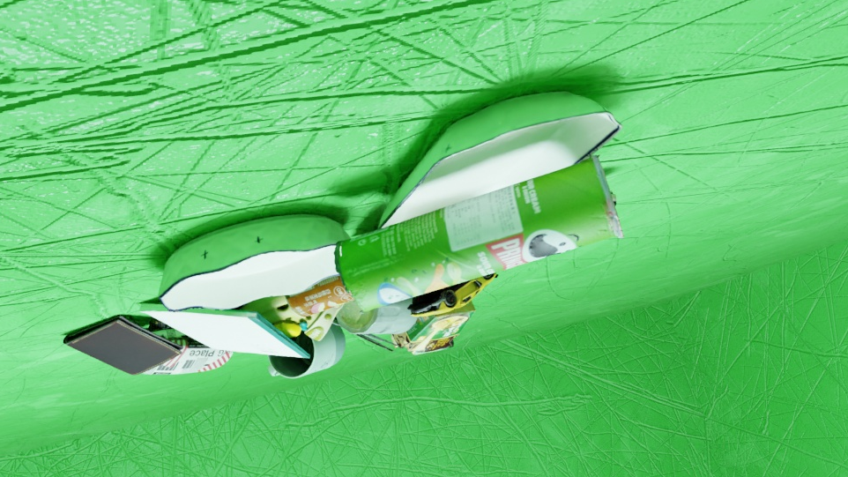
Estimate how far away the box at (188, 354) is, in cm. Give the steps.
Edges: (154, 333), (232, 355)
Physical size across the view ≈ 11.7 cm
Size in the image = sqrt((232 - 154)^2 + (355 - 333)^2) = 81 px
Focal length ≈ 810 px
Depth = focal length * physical size / size in the image = 810 * 11.7 / 81 = 117.0 cm
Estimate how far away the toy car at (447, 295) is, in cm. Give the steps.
Edges: (410, 303), (496, 277)
Physical size across the view ≈ 12.4 cm
Size in the image = sqrt((496 - 410)^2 + (303 - 277)^2) = 90 px
Depth = focal length * physical size / size in the image = 810 * 12.4 / 90 = 111.6 cm
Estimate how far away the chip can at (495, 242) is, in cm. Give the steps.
Edges: (343, 284), (610, 194)
Physical size across the view ≈ 24.3 cm
Size in the image = sqrt((610 - 343)^2 + (284 - 194)^2) = 282 px
Depth = focal length * physical size / size in the image = 810 * 24.3 / 282 = 69.8 cm
